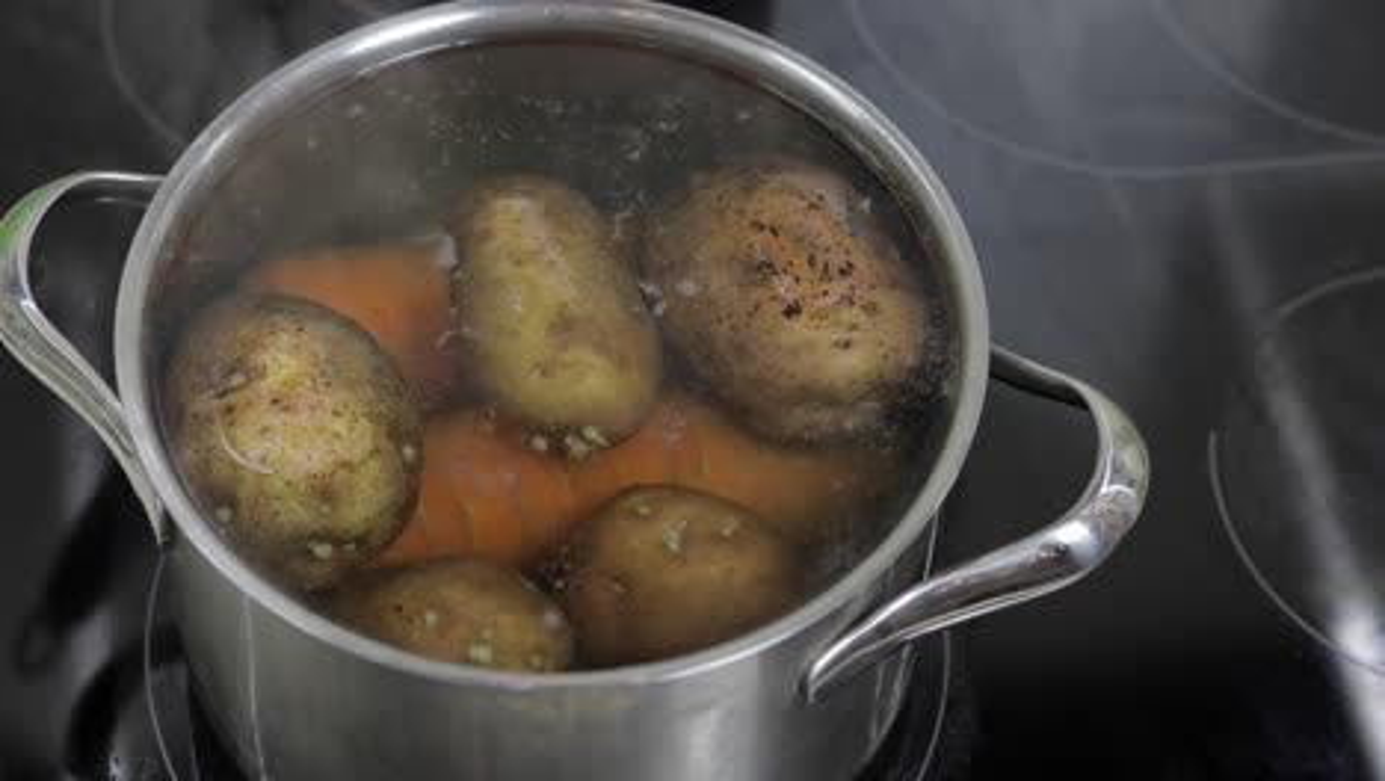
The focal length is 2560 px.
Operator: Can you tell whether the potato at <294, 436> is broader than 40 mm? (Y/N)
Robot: Y
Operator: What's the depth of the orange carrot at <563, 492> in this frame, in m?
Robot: Approximately 0.641 m.
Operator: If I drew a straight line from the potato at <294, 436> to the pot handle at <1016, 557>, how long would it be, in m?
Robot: Best guess: 0.177 m.
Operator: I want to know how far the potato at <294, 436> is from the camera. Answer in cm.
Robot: Approximately 62.2 cm.
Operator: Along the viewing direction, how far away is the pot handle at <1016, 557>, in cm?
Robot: Roughly 61.7 cm.
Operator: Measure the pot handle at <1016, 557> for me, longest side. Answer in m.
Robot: It comes to about 0.102 m.
